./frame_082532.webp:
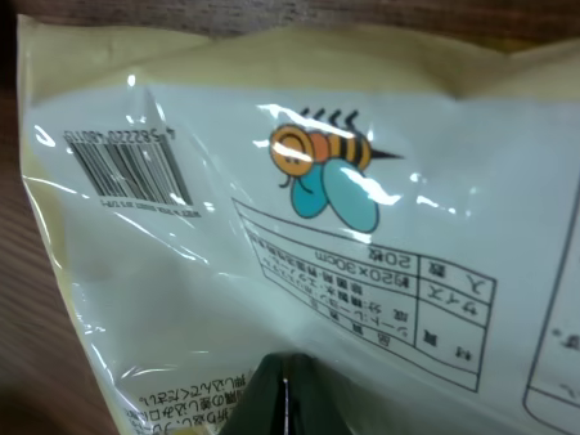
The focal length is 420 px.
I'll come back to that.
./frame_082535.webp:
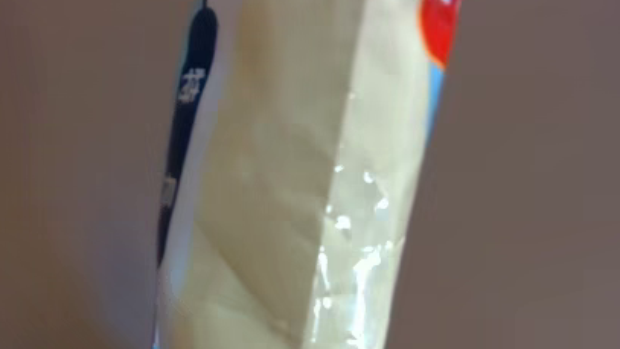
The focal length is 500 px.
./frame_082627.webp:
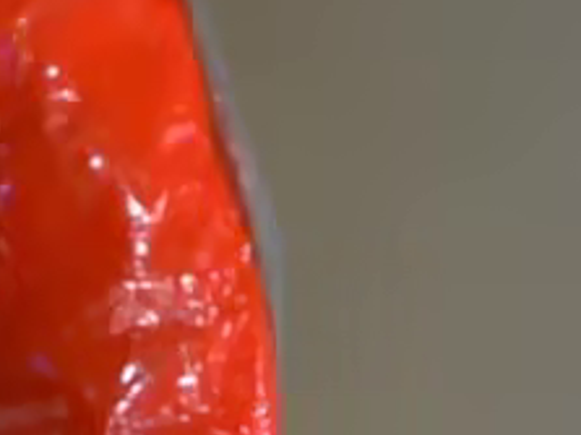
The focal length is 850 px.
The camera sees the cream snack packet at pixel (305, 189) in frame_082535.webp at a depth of sixty-two millimetres.
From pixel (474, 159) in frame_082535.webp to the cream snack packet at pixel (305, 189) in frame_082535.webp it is two hundred forty-six millimetres.
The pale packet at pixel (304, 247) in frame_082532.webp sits seventy-five millimetres from the camera.
